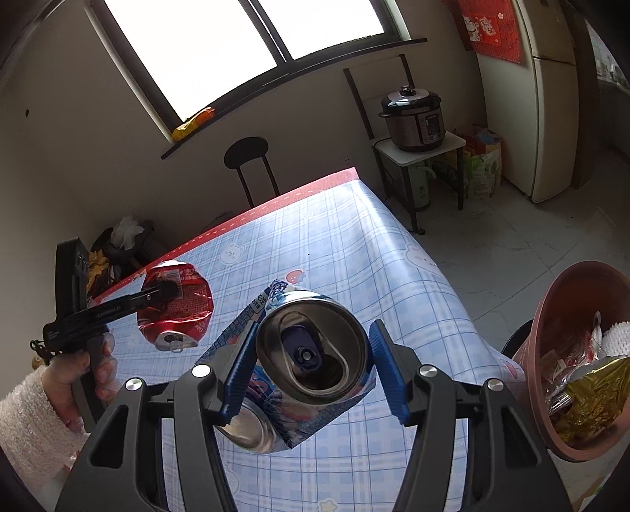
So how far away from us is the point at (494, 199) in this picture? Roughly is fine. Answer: It's 1.11 m away.
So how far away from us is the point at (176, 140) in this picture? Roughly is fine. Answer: It's 1.02 m away.
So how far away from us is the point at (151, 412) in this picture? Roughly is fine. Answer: It's 0.05 m away.
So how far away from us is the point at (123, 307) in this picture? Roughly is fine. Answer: It's 0.17 m away.
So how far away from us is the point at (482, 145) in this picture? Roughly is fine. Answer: It's 1.01 m away.
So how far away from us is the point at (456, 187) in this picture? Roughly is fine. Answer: It's 1.13 m away.
